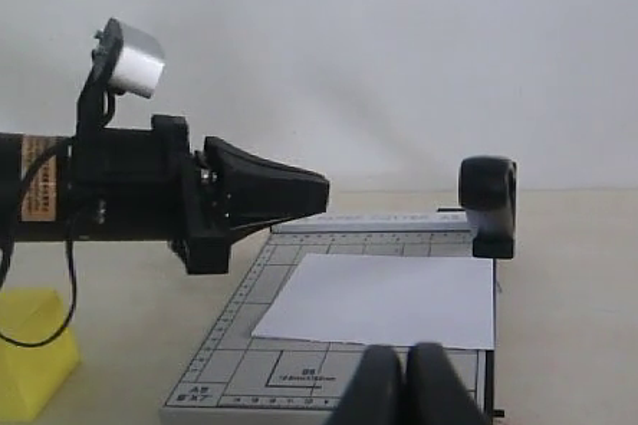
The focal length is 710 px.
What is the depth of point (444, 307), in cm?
44.9
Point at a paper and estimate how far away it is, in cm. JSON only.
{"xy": [339, 299], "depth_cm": 46.8}
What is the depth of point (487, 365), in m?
0.395
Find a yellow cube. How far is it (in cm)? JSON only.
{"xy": [0, 382], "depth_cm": 42.9}
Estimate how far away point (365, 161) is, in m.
0.705
